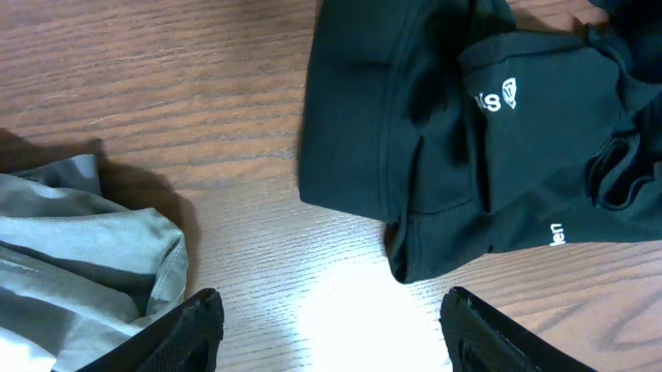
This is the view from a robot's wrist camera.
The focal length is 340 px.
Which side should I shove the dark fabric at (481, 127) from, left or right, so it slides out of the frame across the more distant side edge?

right

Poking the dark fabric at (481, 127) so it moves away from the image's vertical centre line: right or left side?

left

